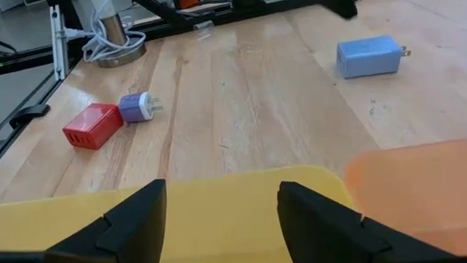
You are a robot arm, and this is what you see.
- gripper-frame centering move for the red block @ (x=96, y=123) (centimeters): left 12.0, then down 4.6
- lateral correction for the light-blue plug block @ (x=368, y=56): right
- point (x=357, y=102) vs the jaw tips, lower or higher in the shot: higher
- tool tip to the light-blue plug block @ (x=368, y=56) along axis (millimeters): 240
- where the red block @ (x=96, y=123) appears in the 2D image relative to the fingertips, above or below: above
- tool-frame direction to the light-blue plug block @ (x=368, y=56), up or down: up
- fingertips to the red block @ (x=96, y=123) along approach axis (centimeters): 22.7
